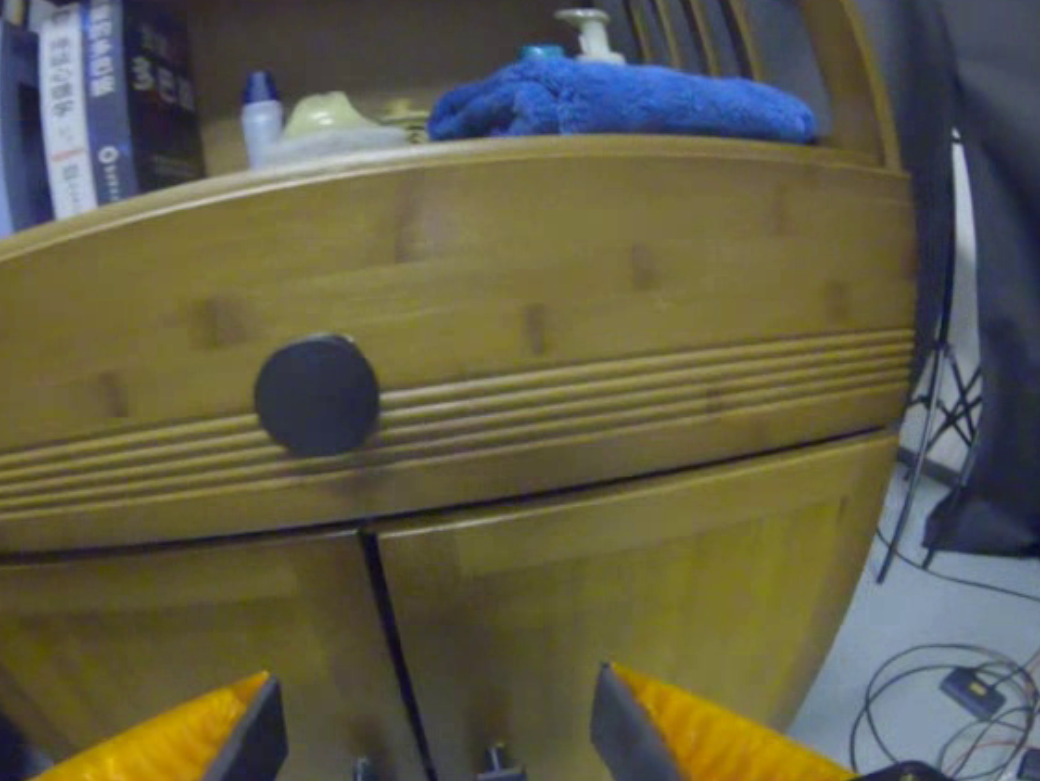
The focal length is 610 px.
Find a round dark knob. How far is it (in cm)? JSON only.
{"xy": [316, 397], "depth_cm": 19.0}
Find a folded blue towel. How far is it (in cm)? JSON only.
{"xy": [620, 102], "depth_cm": 21.1}
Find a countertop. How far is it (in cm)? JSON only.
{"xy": [351, 162], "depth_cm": 17.9}
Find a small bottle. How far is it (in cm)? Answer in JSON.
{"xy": [260, 115], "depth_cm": 37.6}
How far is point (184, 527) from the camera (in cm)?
23.4
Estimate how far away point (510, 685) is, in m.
0.297
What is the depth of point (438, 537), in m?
0.246
